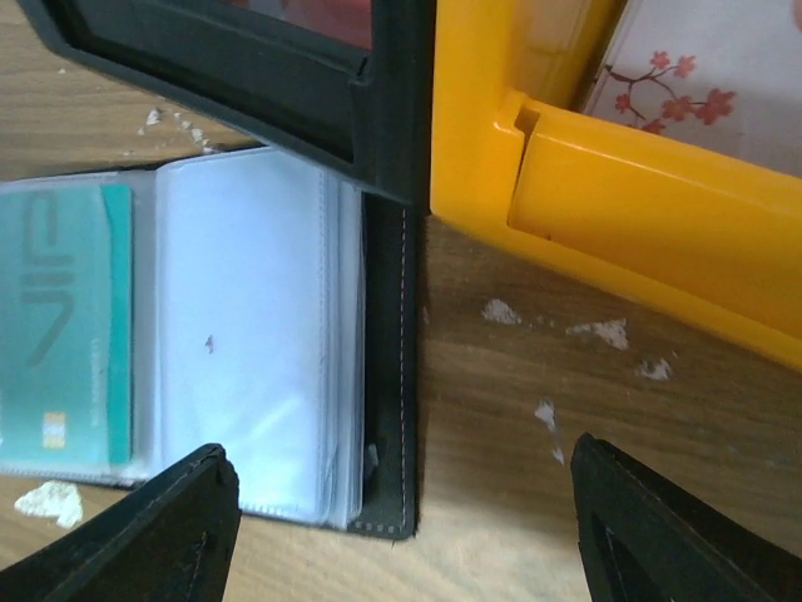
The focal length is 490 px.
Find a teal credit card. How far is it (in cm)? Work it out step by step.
Pixel: (65, 235)
Opposite edges: (65, 187), (65, 465)
Size in the image = 465 − 187 = 278 px
Physical size ≈ 8.7 cm
Depth = focal length × physical size ÷ size in the image = 490 × 8.7 ÷ 278 = 15.3 cm
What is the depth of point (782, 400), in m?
0.098
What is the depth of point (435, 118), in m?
0.075
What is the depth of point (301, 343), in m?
0.122
